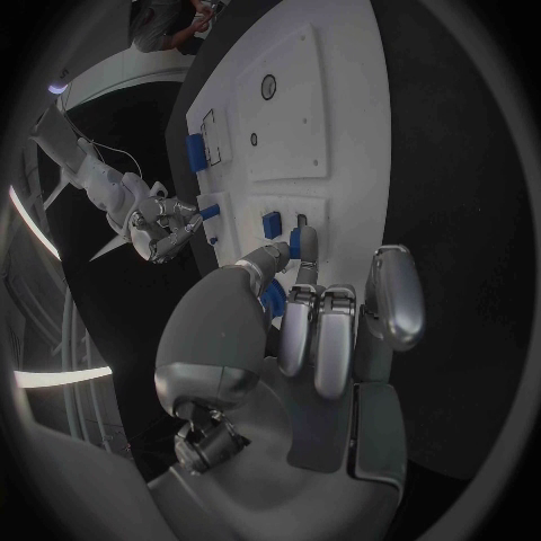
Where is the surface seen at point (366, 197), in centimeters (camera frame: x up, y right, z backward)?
(4.8, 7.7, -10.5)

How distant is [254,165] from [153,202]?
7.60 inches

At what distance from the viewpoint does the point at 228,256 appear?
1.030 ft

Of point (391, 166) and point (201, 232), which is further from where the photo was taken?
point (201, 232)

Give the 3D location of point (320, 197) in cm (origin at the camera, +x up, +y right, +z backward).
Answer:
(5.5, 4.5, -13.2)

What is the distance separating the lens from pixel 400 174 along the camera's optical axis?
0.265 feet

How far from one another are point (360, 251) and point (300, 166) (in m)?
0.085

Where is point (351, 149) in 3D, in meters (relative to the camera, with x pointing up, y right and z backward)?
(0.078, 0.063, -0.097)

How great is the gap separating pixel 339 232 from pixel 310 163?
0.190 feet

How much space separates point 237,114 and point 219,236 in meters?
0.197

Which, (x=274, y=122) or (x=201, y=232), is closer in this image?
(x=274, y=122)

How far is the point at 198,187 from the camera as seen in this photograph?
1.180ft

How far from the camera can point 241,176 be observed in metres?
0.206

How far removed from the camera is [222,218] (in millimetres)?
270

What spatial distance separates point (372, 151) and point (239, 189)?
189 millimetres

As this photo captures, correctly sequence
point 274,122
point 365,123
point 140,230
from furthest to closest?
point 140,230
point 274,122
point 365,123

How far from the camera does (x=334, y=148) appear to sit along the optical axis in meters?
0.107

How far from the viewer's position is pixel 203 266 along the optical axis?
0.617m

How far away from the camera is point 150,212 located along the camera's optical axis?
213 millimetres

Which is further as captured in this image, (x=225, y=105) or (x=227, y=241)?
(x=227, y=241)

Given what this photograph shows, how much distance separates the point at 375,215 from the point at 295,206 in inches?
3.06

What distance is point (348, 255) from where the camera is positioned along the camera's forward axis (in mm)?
138

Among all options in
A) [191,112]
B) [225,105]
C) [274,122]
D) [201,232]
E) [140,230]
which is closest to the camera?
[274,122]
